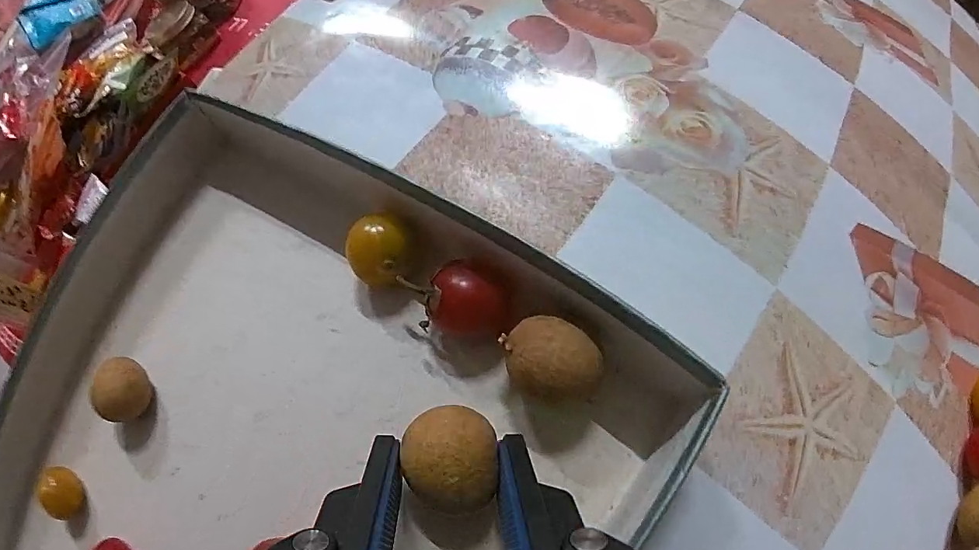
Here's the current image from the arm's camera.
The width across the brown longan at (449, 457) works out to 23 mm.
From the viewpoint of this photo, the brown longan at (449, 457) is 108 mm away.
